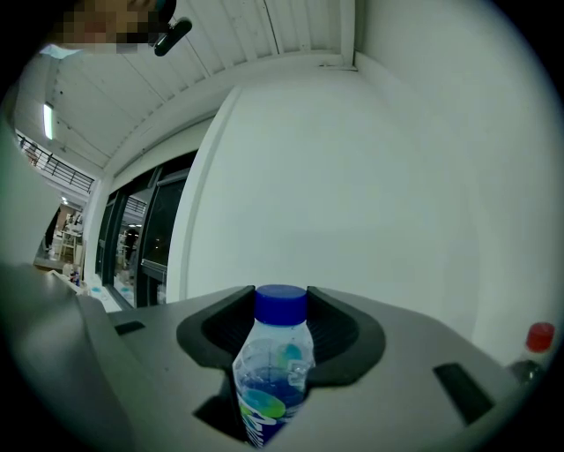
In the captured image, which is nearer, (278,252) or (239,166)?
(278,252)

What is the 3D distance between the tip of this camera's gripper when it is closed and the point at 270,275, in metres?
0.28

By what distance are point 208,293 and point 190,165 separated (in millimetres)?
1136

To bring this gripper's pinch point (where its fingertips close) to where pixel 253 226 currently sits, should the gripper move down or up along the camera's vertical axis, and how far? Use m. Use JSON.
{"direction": "up", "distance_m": 0.039}

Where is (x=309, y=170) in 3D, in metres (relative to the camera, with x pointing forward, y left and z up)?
(0.428, -0.093, 0.174)

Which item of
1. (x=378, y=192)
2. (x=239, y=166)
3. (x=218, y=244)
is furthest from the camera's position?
(x=239, y=166)

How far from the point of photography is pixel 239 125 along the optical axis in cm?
59.9

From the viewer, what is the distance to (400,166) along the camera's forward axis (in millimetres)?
359

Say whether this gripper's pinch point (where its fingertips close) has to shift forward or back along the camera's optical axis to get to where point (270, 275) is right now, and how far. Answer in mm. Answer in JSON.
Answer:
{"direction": "forward", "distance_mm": 257}

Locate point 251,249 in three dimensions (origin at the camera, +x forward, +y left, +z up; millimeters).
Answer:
(398, 95, -85)

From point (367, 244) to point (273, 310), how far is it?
0.35 m

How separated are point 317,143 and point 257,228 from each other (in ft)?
1.27

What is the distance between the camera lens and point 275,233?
1.297ft

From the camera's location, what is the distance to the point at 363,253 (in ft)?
1.06

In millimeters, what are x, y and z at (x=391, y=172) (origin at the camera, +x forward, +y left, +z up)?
(361, -375, 169)

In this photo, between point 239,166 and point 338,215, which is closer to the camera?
point 338,215

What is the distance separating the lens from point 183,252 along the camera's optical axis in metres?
0.43

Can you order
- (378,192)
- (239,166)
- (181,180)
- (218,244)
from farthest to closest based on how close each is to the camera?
(181,180) > (239,166) > (218,244) > (378,192)

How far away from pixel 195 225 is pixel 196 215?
1.65 inches

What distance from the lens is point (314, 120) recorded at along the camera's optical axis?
494 mm

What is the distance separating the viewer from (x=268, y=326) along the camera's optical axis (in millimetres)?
81

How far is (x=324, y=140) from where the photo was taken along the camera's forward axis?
45.0 centimetres

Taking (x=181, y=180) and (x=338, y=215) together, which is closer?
(x=338, y=215)

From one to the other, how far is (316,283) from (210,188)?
0.54 metres

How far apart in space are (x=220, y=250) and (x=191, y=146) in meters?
1.14

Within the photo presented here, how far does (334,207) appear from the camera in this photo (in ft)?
1.24

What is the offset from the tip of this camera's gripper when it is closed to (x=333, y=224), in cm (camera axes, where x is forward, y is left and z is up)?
(25.8, -15.4, 4.5)
